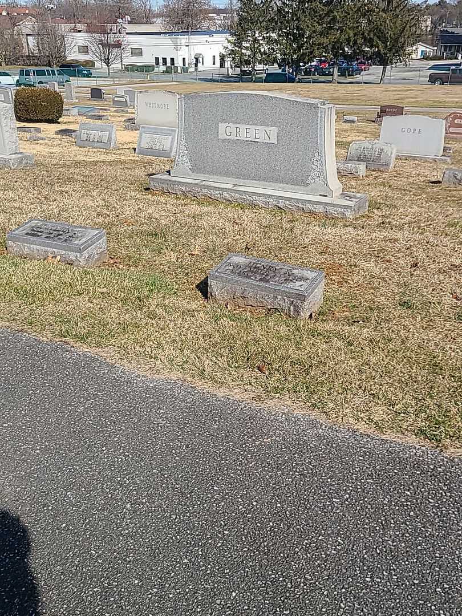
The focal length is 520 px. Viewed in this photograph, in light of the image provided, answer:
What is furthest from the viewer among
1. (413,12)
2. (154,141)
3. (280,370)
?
(413,12)

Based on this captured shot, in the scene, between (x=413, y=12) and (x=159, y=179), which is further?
(x=413, y=12)

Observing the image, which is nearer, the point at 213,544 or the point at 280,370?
the point at 213,544

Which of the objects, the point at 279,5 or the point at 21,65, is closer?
the point at 279,5

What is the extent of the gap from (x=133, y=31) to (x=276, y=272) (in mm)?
85421

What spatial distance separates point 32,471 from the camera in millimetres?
3064

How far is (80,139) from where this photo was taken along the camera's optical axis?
49.0 ft

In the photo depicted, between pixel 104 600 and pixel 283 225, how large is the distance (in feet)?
20.1

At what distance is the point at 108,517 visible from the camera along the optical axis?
2.75 metres

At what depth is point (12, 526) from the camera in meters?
2.68

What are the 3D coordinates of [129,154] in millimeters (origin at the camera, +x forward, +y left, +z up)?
(13742, 2687, 4041)

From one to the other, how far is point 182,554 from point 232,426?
1.03m

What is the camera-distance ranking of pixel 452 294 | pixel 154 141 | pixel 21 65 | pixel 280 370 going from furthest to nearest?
pixel 21 65 > pixel 154 141 > pixel 452 294 > pixel 280 370

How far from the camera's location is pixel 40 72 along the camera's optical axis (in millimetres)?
36719

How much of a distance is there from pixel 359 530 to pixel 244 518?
0.60 meters

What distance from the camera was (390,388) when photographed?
3.80 metres

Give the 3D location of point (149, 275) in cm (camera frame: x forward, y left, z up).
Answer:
(586, 92, 36)

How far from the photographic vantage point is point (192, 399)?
3.71 m

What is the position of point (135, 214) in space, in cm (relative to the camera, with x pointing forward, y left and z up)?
(823, 151, 148)

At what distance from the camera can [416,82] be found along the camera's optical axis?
45062mm

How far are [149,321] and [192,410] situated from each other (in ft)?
4.64

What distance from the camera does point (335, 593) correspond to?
2.34m

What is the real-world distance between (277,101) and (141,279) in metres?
3.80
